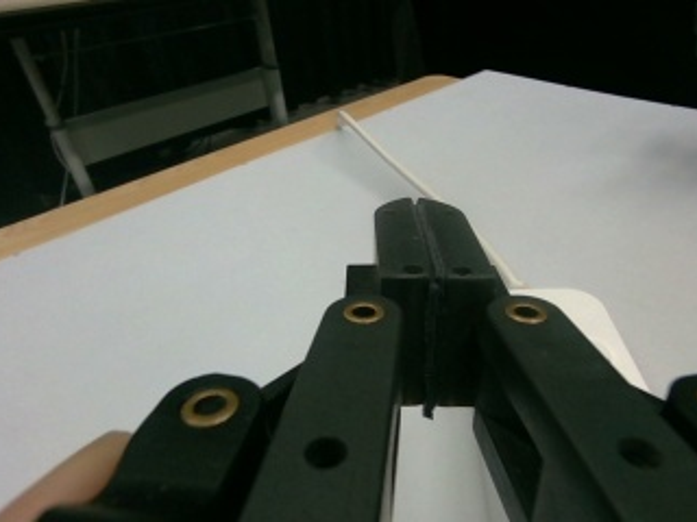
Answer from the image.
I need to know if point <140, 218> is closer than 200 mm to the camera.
No

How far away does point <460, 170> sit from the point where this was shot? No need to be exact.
About 42 cm from the camera.

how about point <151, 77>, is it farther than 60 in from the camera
Yes

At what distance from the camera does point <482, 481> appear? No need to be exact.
19 cm, roughly.

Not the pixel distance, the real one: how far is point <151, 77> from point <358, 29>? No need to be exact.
Around 110 cm.

